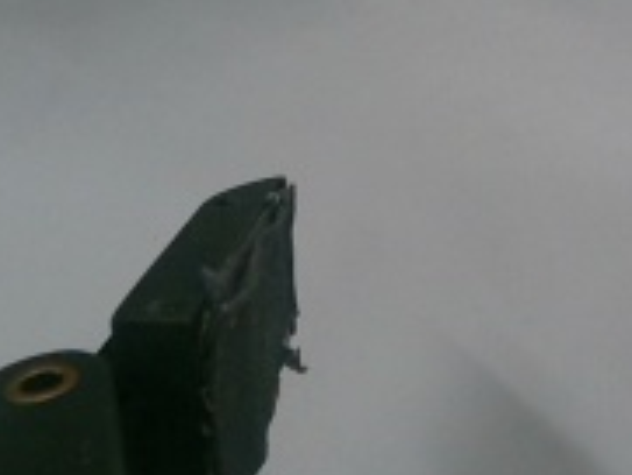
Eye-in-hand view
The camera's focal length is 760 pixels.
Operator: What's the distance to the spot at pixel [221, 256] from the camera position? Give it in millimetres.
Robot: 82 millimetres
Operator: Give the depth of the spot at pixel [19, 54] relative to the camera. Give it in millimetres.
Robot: 235 millimetres
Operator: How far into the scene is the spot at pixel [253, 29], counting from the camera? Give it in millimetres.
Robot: 230 millimetres
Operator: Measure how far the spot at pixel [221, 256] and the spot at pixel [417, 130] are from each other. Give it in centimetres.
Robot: 11.9 centimetres
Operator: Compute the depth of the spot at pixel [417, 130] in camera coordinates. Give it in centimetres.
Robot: 19.2 centimetres
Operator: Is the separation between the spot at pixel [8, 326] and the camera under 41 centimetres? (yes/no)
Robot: yes
